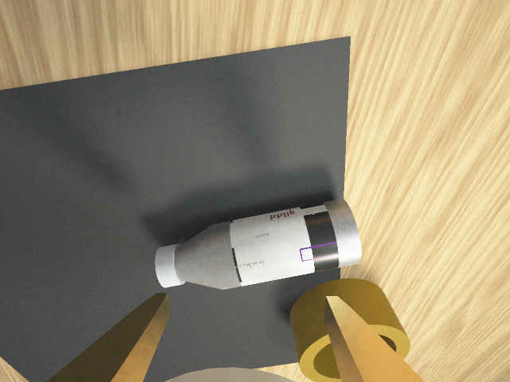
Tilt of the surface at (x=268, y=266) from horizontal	12°
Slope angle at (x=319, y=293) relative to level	90°
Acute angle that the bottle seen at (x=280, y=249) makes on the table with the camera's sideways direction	11°
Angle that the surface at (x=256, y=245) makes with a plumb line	41°
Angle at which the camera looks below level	57°
